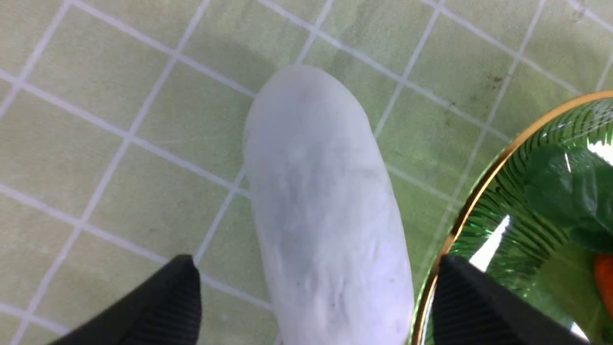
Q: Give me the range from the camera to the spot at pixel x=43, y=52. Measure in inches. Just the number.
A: 7.1
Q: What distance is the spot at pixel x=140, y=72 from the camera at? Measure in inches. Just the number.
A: 7.4
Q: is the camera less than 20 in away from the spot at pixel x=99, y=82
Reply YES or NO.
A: YES.
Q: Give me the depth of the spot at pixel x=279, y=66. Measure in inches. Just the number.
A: 7.8
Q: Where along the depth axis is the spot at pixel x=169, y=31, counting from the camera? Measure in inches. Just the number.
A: 7.5
